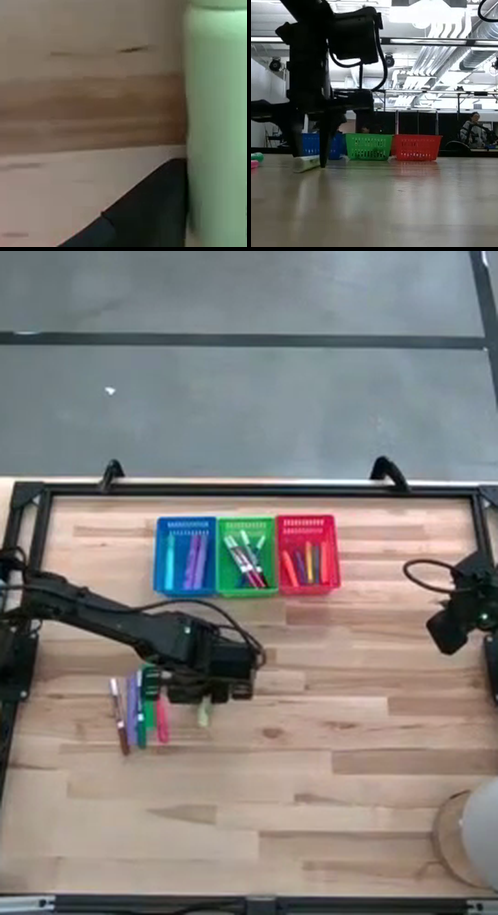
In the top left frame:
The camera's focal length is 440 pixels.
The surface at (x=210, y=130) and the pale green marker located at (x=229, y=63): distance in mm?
15 millimetres

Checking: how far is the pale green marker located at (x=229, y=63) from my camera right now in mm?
77 millimetres

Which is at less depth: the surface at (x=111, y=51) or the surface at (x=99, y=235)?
The surface at (x=99, y=235)

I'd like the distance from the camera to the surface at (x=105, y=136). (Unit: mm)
101 millimetres

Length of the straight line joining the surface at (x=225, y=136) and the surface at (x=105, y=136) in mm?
29 millimetres

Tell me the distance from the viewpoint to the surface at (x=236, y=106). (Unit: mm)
81 millimetres

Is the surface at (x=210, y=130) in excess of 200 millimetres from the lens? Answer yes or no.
No

